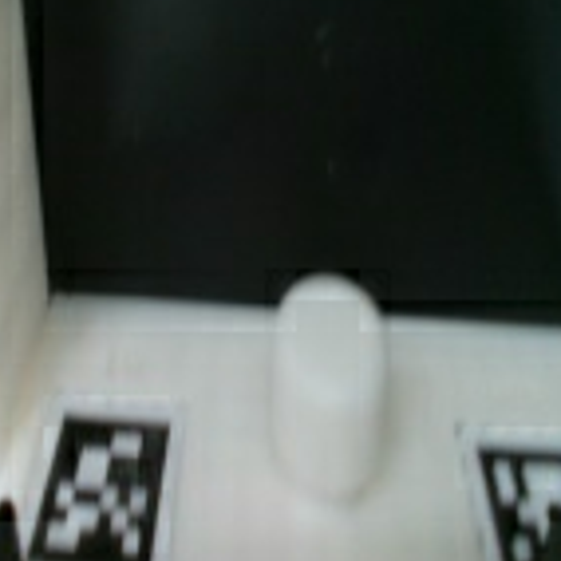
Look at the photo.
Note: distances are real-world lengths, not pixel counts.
> Q: distance between the point at x=472, y=491 and the point at x=341, y=104? Answer in a sentence.
It's about 4.6 centimetres.
> What's the camera depth reading for the point at x=160, y=487? Answer in a sentence.
The depth is 11.2 centimetres.
> Check whether the camera can see a rounded knob. Yes or no?
Yes.
